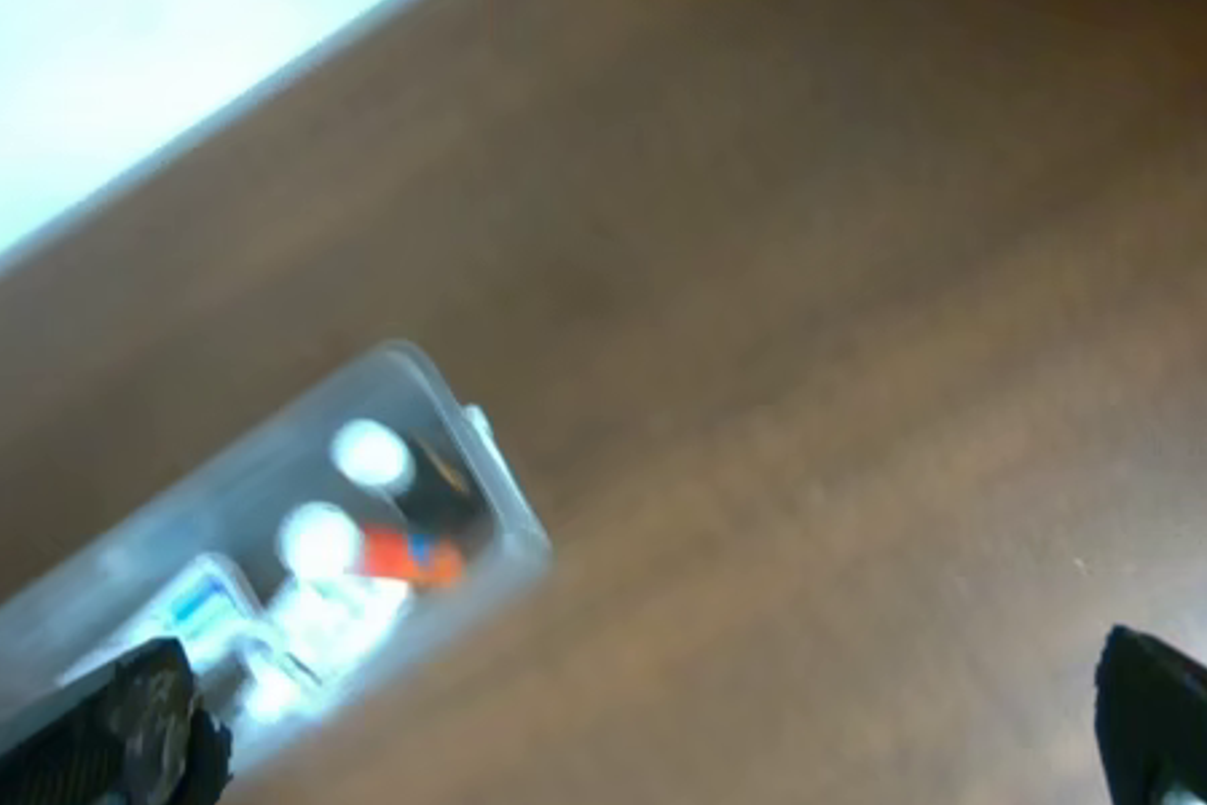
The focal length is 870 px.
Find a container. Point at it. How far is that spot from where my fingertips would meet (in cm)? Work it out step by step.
Where the fingertips would meet: pixel (612, 689), depth ≈ 9.5 cm
Container: pixel (296, 642), depth ≈ 48.3 cm
Forward = object depth - fingertip depth = 48.3 - 9.5 = 38.8 cm
Right of the fingertips ≈ -17.7 cm
Down from the fingertips ≈ 11.7 cm
Straight-line distance = √(forward² + right² + down²) = √(38.8² + (-17.7)² + 11.7²) = 44.2 cm
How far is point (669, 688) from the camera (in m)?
0.465
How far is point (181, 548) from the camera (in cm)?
50.6
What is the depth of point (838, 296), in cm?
50.9
